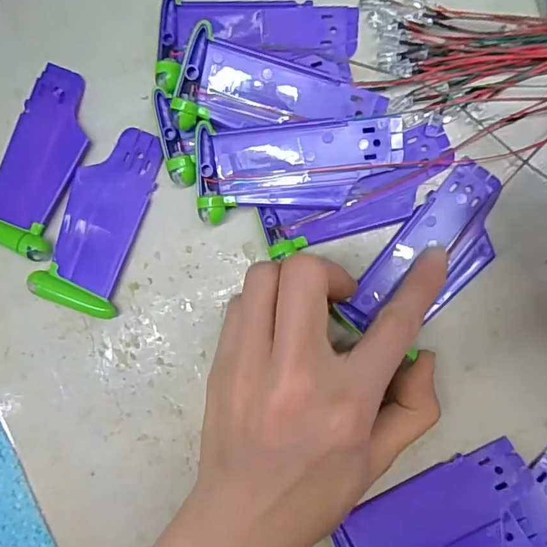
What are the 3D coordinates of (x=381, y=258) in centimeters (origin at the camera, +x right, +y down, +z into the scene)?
(4.8, -0.6, 21.7)

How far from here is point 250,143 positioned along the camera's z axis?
8.49 inches

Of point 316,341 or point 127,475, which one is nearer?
point 316,341

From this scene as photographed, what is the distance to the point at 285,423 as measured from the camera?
0.171 m

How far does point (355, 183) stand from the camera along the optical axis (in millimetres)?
215

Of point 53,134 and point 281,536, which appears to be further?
point 53,134

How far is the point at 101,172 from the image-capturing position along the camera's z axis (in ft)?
0.745

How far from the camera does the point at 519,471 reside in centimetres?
20.5

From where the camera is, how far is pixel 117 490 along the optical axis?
227 millimetres

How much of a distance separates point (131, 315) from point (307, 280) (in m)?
0.100

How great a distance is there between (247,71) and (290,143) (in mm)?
37

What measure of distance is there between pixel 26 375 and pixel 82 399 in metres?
0.032

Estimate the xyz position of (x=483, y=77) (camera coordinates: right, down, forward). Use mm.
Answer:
(92, -86, 217)

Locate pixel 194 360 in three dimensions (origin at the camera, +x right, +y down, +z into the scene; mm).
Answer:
(-39, 43, 226)

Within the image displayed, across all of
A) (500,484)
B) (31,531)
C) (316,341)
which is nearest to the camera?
(316,341)

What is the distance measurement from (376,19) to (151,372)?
0.192 meters

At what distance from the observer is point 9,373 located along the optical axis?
0.233 m

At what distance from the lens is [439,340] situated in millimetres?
218

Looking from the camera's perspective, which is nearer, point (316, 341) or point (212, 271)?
point (316, 341)

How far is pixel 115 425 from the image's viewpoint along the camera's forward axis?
0.742 ft

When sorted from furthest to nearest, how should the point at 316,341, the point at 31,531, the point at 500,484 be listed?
the point at 31,531
the point at 500,484
the point at 316,341

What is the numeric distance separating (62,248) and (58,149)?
1.91 inches

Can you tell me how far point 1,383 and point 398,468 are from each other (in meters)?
0.198
